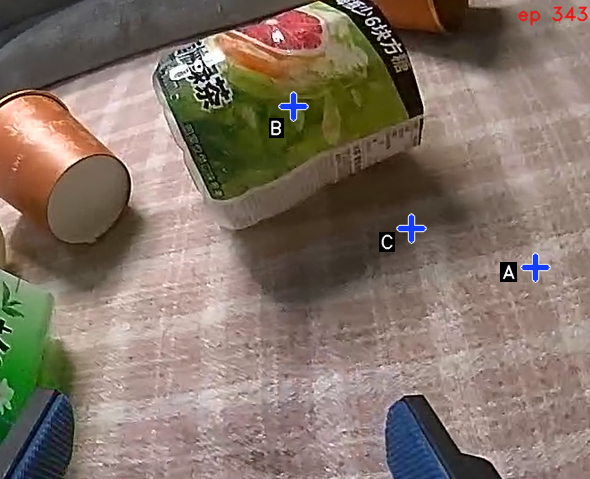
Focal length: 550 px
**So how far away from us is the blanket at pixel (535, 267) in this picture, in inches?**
Approx. 7.9 in

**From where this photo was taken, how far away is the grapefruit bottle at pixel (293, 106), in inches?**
Approx. 7.9 in

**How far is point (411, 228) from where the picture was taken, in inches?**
Approx. 9.0 in

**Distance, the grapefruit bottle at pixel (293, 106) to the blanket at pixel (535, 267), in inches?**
Approx. 4.4 in

